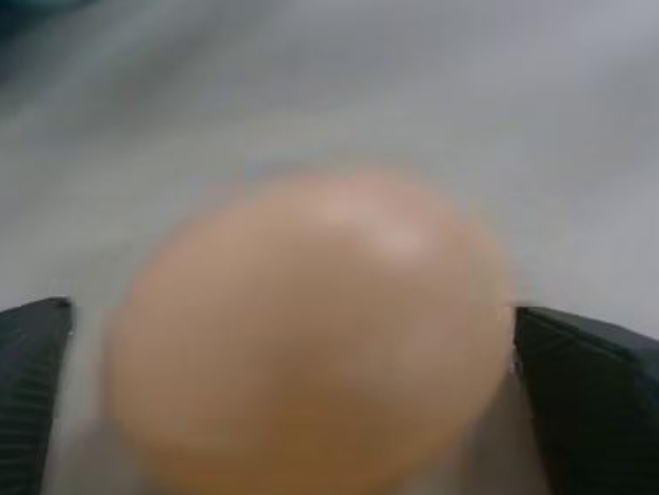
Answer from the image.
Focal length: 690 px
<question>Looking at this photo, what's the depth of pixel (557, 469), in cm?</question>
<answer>8.6 cm</answer>
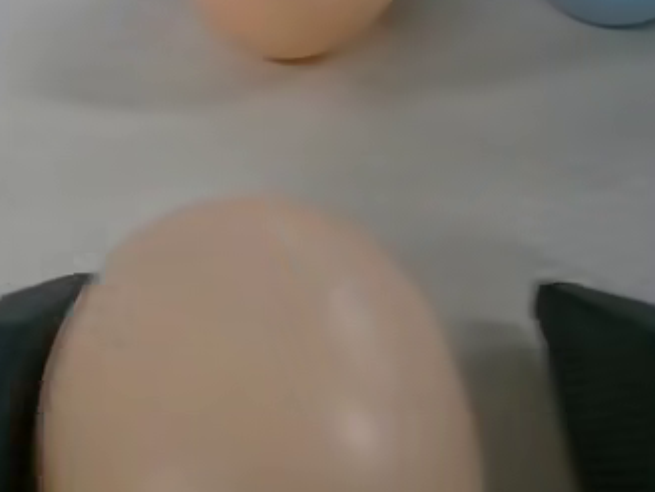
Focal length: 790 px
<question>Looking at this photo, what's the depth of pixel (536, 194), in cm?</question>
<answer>11.9 cm</answer>
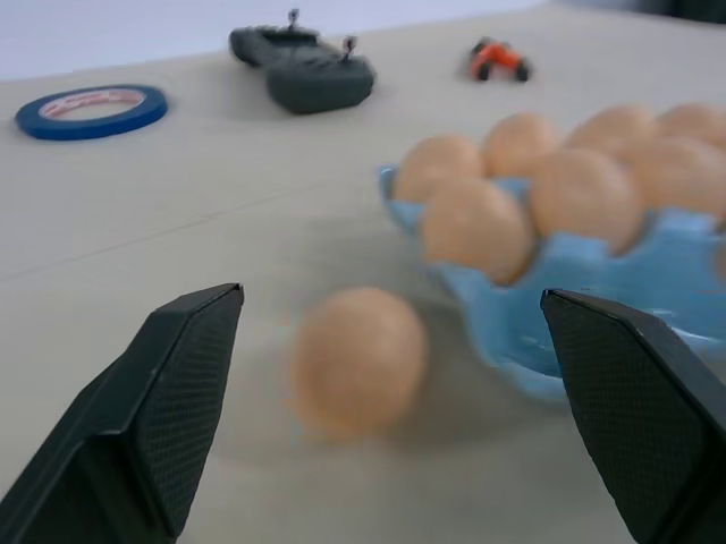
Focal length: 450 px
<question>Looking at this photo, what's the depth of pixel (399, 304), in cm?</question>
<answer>15.6 cm</answer>
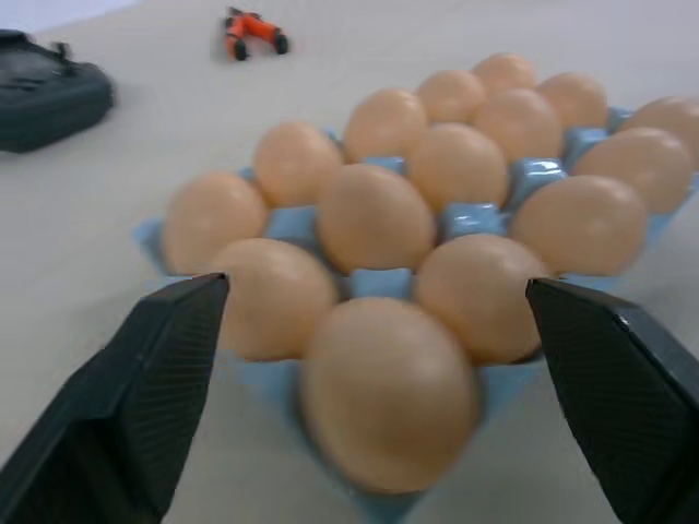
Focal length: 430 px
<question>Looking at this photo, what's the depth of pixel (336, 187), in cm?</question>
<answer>14.2 cm</answer>
